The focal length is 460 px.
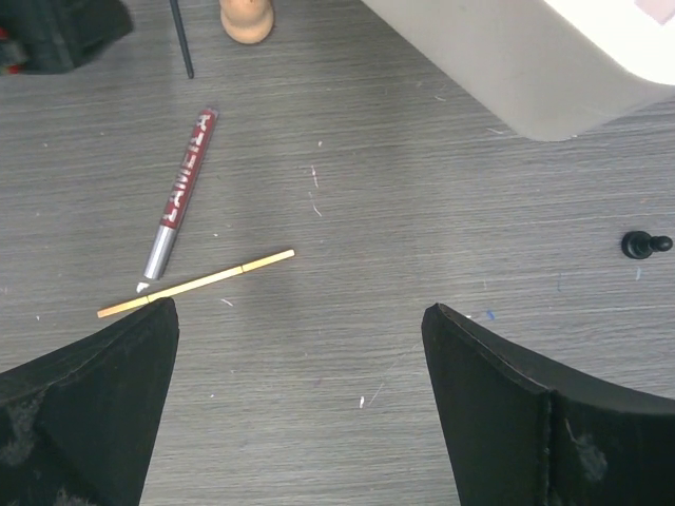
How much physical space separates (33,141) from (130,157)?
7.6 cm

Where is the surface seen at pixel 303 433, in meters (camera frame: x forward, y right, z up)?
(0.335, -0.026, -0.134)

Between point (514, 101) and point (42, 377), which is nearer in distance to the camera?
point (42, 377)

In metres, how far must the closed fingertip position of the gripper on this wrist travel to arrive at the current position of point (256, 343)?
0.198

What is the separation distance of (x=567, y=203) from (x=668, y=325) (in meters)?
0.116

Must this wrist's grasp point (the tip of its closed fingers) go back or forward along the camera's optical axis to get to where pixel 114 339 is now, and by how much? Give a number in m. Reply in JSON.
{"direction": "back", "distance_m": 0.047}

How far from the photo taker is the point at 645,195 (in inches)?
13.90

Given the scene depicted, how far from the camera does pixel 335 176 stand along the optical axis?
0.341 m

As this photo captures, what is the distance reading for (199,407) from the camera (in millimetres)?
331

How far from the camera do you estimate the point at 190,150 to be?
1.066ft

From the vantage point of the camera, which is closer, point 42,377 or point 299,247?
point 42,377

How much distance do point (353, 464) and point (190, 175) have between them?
0.244 metres

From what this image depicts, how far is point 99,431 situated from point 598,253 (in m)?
0.357

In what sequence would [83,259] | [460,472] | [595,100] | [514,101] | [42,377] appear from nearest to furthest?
[42,377] → [460,472] → [595,100] → [514,101] → [83,259]

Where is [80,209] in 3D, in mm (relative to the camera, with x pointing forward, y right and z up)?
(331, -194, 33)

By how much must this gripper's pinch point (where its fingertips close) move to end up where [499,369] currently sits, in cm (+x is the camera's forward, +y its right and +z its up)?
(-5.5, 4.5, -0.4)

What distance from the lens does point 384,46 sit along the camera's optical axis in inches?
13.63

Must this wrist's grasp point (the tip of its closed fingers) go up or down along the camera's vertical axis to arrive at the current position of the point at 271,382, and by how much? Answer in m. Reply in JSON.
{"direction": "down", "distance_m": 0.076}

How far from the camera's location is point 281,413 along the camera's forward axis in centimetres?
33.4

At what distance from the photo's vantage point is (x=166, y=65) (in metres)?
0.337

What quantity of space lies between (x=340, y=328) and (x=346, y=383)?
4.1 centimetres

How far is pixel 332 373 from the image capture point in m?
0.337

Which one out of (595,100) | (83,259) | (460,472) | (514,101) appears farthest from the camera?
(83,259)

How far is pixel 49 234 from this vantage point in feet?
1.080

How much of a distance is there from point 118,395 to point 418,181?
0.923 feet

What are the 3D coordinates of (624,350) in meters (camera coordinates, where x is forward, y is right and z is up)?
(0.349, 0.212, -0.072)

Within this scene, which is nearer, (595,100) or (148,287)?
(595,100)
